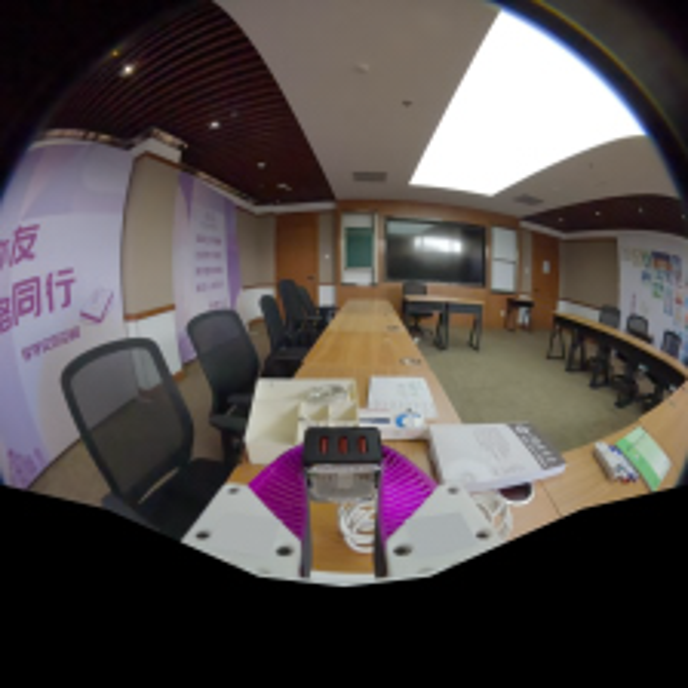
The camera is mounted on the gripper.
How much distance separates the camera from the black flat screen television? 524.1 cm
